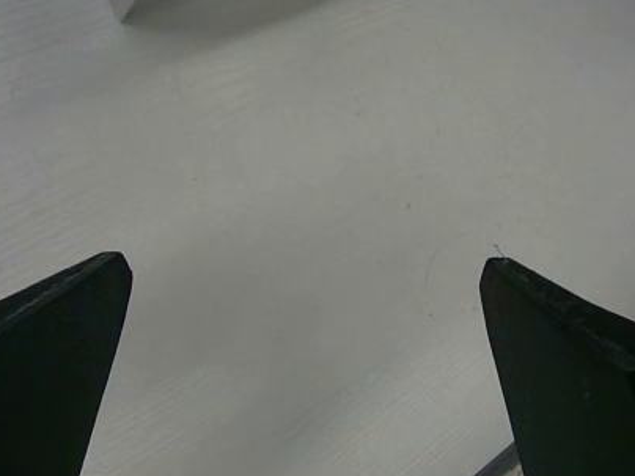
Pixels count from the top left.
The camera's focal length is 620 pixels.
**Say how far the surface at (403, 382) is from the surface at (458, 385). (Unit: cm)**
4.5

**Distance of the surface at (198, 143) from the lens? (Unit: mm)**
327

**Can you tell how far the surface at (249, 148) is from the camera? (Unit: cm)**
33.9

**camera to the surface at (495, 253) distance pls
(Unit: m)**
0.423

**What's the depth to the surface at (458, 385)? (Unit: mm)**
419

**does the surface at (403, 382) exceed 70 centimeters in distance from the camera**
no

